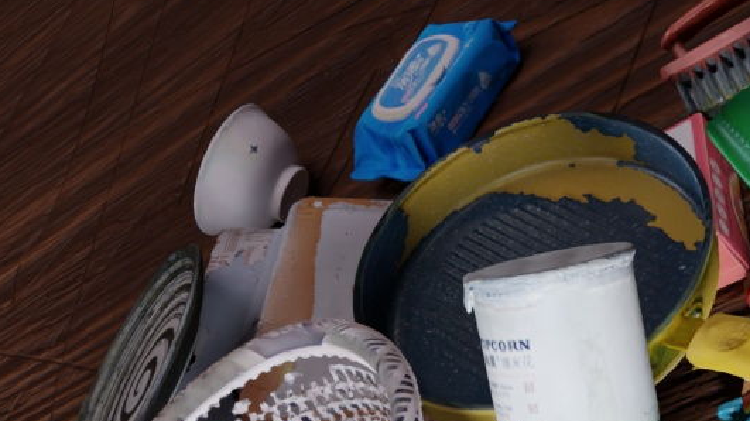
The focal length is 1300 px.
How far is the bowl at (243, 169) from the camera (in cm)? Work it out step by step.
Opposite edges: (251, 103), (251, 231)
True size: about 10.9 cm
Apparent size = 231 - 103 = 128 px
Depth = focal length * true size / apparent size = 1300 * 10.9 / 128 = 110.7 cm
